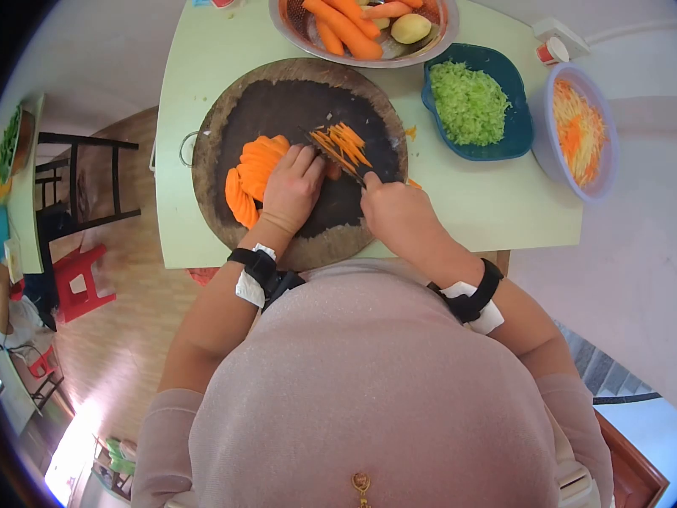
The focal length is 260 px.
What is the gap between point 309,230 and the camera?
0.392 meters

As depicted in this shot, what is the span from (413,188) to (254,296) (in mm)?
222

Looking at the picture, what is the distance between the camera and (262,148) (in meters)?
0.341

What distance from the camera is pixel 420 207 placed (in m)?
0.270

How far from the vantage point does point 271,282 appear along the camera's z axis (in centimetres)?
32.8

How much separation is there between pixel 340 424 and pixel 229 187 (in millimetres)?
342

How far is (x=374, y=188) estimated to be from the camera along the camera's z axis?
0.920 feet

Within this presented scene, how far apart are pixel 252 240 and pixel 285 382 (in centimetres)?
21.1

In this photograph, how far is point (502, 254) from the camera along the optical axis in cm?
127.4

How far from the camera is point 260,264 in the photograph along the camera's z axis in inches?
12.15

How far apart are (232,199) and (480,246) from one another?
0.437 meters

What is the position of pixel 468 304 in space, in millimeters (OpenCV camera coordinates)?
(141, 57, 257)

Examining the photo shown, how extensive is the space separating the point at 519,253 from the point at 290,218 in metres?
1.178

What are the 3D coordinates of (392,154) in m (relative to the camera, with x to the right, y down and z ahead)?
(0.081, -0.153, 0.374)

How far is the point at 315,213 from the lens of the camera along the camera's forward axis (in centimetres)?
39.2

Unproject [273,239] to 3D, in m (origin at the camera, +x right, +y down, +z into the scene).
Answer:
(-0.083, -0.018, 0.327)

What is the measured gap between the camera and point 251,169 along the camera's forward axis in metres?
0.344

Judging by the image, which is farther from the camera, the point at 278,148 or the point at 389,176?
the point at 389,176

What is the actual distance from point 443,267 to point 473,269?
3.5cm
